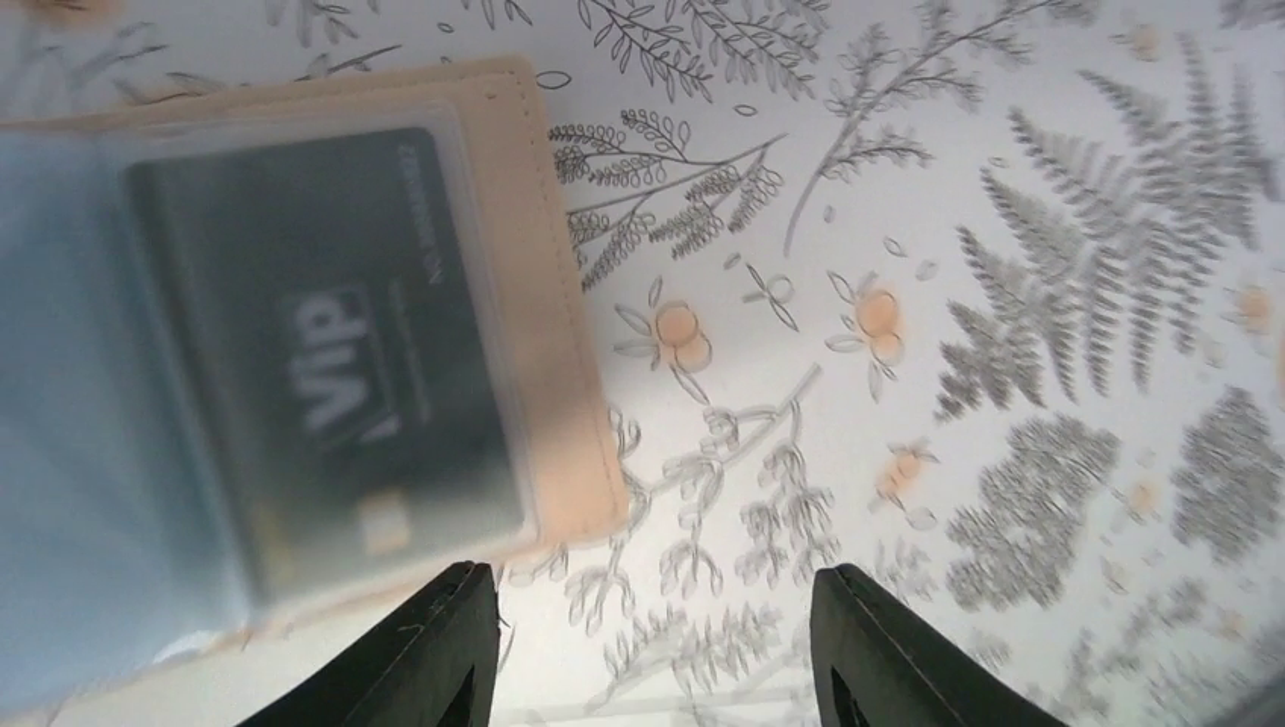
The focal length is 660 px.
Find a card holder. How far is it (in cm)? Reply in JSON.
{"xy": [569, 394], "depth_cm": 14.8}
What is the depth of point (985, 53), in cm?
17.9
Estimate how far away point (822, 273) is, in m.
0.17
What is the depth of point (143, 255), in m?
0.12
